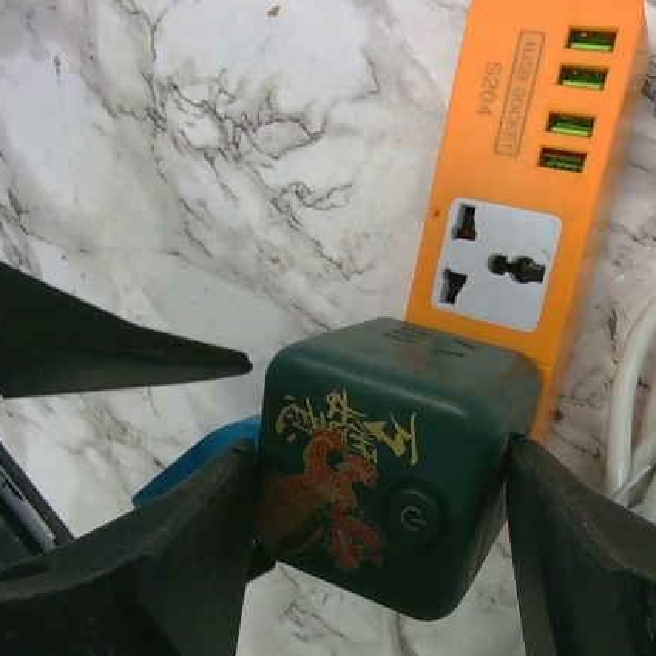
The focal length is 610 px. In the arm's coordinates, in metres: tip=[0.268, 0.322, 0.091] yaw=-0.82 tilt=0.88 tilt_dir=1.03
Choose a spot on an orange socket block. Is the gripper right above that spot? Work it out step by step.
Orange socket block: at (553, 70)
Where the gripper would land: (394, 454)
Gap right in the picture ≈ 0.037 m
Gap up in the picture ≈ 0.101 m
Picture right, in the arm's axes = (cos(yaw), sin(yaw)) = (cos(-0.82), sin(-0.82)) = (0.682, -0.731)
Picture up, in the arm's axes = (-sin(yaw), cos(yaw)) = (0.731, 0.682)
Move = gap right * picture right + gap up * picture up = 0.037 * (0.682, -0.731) + 0.101 * (0.731, 0.682) = (0.099, 0.042) m
New position = tip + move = (0.268, 0.322) + (0.099, 0.042) = (0.367, 0.364) m
Length of the move = sqrt(0.099^2 + 0.042^2) = 0.108 m
Lined up (within 0.02 m)? 0.108 >= 0.02, so no
